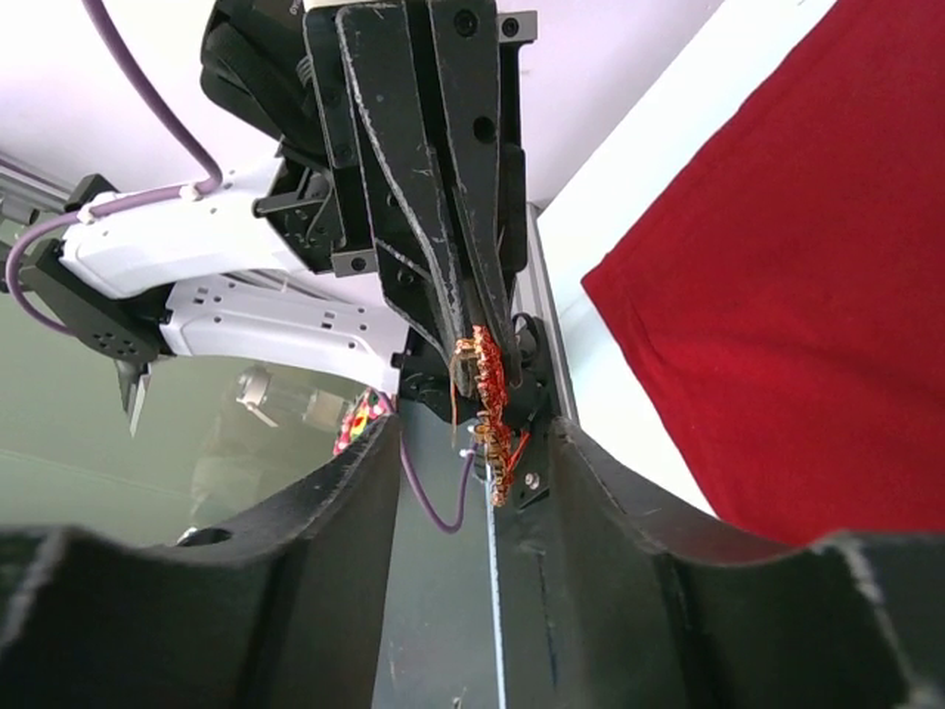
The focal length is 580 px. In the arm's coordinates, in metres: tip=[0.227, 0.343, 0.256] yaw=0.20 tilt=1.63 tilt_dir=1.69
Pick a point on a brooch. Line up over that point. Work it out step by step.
Brooch: at (485, 381)
Going straight down, the gripper lands at: (914, 619)
Offset right in the picture ≈ -0.006 m
Offset up in the picture ≈ 0.023 m
Picture right, in the arm's axes = (cos(yaw), sin(yaw)) = (cos(0.20), sin(0.20)) = (0.980, 0.199)
Picture up, in the arm's axes = (-sin(yaw), cos(yaw)) = (-0.199, 0.980)
Move = offset right * picture right + offset up * picture up = -0.006 * (0.980, 0.199) + 0.023 * (-0.199, 0.980) = (-0.010, 0.021) m
Goal = tip + move = (0.227, 0.343) + (-0.010, 0.021) = (0.217, 0.364) m
Distance to move = sqrt((-0.010)^2 + 0.021^2) = 0.023 m
Lined up before the move (within 0.02 m)? 0.023 >= 0.02, so no
